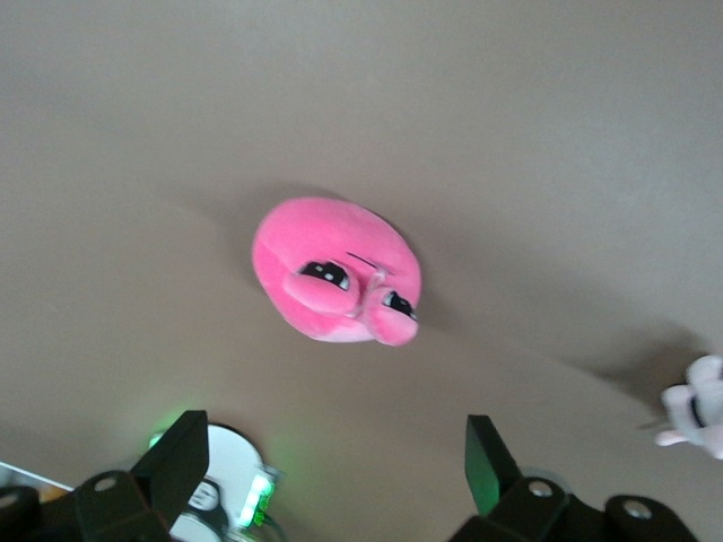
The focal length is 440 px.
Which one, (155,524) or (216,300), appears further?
(216,300)

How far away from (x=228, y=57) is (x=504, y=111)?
29.5cm

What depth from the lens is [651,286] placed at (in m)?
0.53

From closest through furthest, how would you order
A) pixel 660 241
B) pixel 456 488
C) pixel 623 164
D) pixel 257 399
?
1. pixel 623 164
2. pixel 660 241
3. pixel 257 399
4. pixel 456 488

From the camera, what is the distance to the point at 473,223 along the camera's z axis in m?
0.51

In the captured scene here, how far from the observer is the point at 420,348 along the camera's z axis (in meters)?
0.57

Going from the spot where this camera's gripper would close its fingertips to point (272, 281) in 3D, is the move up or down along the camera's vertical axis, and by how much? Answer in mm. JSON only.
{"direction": "up", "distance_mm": 56}

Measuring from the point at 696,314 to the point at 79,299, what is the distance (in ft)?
2.58

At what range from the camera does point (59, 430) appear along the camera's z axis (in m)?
0.65

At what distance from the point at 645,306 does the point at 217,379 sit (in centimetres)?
56.8

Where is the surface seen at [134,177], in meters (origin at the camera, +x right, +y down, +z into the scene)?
(-0.265, -0.113, 0.502)

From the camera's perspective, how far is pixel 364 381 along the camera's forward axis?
0.60 meters

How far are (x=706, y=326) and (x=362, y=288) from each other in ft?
1.53

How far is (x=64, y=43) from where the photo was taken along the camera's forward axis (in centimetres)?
45.2

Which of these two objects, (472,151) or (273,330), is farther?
(273,330)

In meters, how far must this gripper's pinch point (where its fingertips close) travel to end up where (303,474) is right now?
0.56

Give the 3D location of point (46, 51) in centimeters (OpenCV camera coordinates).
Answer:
(-33.3, -23.5, 45.5)

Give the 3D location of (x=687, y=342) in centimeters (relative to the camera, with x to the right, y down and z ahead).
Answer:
(41.8, 8.7, 56.1)

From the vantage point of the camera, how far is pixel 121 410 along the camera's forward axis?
0.63 m

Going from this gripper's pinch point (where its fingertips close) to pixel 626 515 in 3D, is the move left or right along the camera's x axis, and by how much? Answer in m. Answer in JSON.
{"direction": "right", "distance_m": 0.067}

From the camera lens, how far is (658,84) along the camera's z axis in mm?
450

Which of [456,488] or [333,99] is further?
[456,488]

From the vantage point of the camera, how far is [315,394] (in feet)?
1.99

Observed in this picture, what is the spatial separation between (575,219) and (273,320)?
386mm

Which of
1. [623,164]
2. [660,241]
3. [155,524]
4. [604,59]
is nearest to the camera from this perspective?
[155,524]

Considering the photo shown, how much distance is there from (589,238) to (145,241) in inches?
20.95

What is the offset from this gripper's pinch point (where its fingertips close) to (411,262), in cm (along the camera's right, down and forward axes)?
(6.1, -7.6, 30.4)
